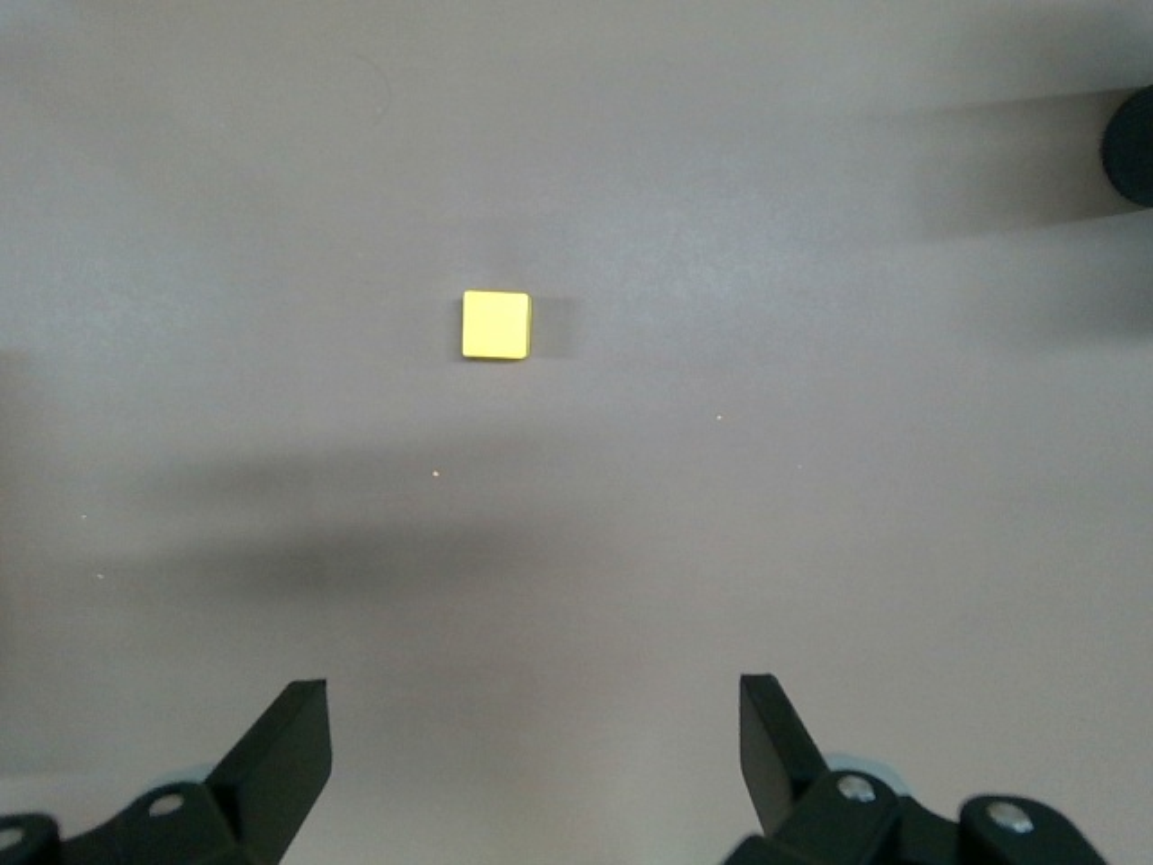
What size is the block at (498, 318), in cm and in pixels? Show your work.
Actual size ~ 5.3 cm
Edges: (498, 291), (498, 361)
Size in pixels = 361 - 291 = 70 px
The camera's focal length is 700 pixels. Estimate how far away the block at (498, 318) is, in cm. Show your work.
Distance from the camera = focal length * actual size / size in pixels = 700 * 5.3 / 70 = 53.0 cm
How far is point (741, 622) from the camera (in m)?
0.616
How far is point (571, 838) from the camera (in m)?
0.646
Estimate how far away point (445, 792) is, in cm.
64.1
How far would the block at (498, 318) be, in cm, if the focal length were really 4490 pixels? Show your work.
Distance from the camera = focal length * actual size / size in pixels = 4490 * 5.3 / 70 = 340.0 cm
